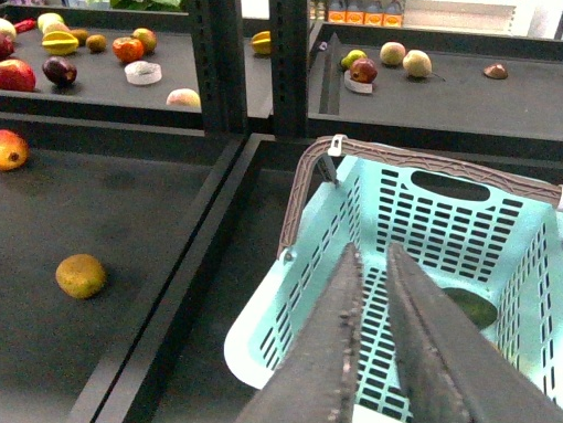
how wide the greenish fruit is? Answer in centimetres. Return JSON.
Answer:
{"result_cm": 6.9}
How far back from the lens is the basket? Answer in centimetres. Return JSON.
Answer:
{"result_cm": 64.9}
